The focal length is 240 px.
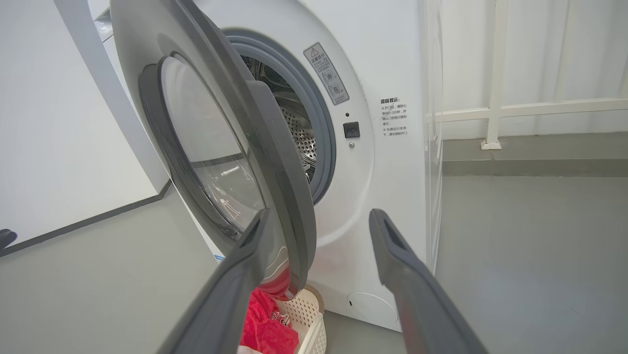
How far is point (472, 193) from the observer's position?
80.0 centimetres

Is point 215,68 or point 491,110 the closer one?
point 215,68

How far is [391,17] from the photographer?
0.237 m

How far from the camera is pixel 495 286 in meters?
0.514

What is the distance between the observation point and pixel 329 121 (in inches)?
13.49

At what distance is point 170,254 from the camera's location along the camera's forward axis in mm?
942

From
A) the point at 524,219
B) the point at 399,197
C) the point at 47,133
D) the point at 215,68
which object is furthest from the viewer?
the point at 47,133

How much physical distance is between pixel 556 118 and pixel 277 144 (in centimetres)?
113.5

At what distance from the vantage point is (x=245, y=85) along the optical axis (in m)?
0.163

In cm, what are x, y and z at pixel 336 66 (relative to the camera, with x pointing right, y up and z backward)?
(3.1, 13.7, -30.1)

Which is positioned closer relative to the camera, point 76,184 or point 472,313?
point 472,313

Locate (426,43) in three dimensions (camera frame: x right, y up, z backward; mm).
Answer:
(120, 137, -245)

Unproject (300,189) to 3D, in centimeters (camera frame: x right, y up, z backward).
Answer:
(-0.9, -1.1, -18.8)

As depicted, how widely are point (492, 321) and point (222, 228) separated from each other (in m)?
0.581

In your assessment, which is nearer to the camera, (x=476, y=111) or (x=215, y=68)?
(x=215, y=68)

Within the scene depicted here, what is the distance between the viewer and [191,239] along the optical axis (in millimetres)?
1005

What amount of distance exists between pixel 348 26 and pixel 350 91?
7.3 cm

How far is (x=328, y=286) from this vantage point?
0.500m

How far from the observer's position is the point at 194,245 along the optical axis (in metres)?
0.953

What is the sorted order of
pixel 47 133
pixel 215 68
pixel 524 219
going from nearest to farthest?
1. pixel 215 68
2. pixel 524 219
3. pixel 47 133

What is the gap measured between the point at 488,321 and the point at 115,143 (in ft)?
5.572

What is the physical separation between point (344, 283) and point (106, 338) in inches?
28.04

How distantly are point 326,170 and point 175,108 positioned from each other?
0.301 m
